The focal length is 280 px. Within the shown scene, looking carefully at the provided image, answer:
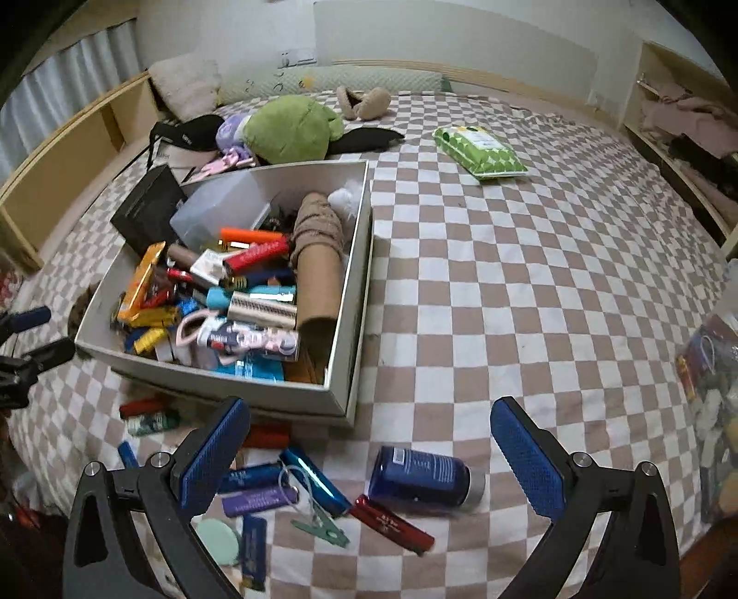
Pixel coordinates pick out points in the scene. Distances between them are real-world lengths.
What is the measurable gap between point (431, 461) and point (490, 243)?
0.307 metres

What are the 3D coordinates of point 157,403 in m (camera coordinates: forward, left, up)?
(0.255, 0.252, -0.102)

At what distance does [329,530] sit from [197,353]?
0.196 metres

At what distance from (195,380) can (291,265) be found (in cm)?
14.6

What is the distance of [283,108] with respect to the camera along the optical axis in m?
0.379

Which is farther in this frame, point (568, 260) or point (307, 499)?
point (568, 260)

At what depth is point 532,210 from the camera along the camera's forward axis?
416mm

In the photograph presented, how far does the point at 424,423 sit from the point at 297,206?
11.84 inches

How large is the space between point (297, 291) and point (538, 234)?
378 mm

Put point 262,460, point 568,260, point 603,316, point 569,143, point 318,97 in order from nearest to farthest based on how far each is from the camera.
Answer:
point 262,460
point 603,316
point 568,260
point 569,143
point 318,97

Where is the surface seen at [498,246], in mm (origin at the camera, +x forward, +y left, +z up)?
(374, -183, 102)

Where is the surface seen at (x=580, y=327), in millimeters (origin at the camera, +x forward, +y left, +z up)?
(296, -269, -14)

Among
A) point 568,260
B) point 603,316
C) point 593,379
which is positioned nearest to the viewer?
point 593,379

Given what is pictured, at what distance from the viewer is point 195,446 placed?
7.0 cm

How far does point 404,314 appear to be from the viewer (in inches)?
12.50

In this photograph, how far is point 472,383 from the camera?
272mm

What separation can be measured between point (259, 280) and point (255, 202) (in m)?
0.138

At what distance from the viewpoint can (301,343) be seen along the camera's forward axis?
22.7cm

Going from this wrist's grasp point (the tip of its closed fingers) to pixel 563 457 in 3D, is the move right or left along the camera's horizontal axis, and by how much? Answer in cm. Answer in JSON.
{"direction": "right", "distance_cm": 5.6}

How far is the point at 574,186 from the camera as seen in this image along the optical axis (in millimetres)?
466

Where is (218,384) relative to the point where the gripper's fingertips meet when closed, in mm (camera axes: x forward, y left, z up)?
(47, 108, -11)

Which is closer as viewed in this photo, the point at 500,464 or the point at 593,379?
the point at 500,464

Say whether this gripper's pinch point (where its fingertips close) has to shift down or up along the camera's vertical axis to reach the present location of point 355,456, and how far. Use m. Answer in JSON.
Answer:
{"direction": "down", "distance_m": 0.091}

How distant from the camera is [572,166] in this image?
0.516m

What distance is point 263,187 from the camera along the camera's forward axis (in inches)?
12.66

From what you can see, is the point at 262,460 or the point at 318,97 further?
the point at 318,97

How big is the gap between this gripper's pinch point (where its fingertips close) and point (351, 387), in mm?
103
